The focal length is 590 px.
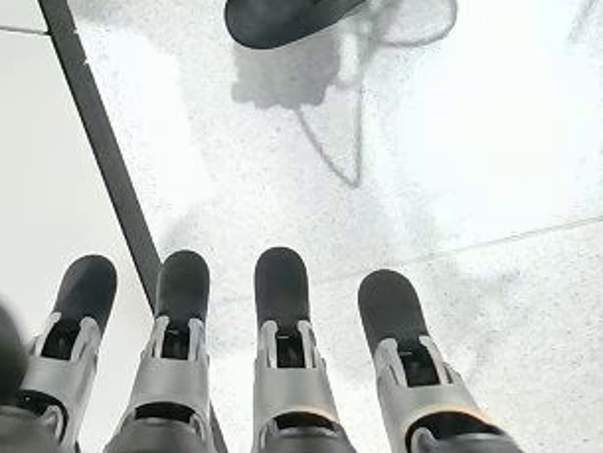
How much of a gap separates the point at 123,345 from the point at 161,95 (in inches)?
9.73

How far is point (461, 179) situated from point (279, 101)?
0.574 ft

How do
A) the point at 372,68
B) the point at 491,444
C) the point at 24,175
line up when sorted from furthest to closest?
the point at 372,68, the point at 24,175, the point at 491,444

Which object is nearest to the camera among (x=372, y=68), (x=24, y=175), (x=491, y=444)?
(x=491, y=444)

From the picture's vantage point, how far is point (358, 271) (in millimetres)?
583

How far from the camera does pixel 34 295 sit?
1.297ft

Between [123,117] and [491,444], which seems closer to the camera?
[491,444]

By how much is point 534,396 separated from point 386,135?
10.80 inches

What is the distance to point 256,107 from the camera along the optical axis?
0.571 metres

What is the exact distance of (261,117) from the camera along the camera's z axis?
57.2cm

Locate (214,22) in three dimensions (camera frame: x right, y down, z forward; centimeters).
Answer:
(-8.3, -19.1, 56.8)

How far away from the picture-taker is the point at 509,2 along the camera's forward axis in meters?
0.525

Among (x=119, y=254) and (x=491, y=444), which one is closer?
(x=491, y=444)

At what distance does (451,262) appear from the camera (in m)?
0.569

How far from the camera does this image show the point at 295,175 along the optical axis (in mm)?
576

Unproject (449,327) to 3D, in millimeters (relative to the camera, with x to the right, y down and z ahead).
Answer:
(135, 95, 580)

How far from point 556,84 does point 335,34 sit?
182 mm

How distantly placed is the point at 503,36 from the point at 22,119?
1.277 ft

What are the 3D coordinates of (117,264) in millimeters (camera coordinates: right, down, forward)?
(-163, 32, 509)

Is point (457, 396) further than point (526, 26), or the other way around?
point (526, 26)

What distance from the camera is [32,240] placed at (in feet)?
1.348

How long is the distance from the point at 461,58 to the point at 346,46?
0.311ft

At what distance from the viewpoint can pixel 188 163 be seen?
0.577 m
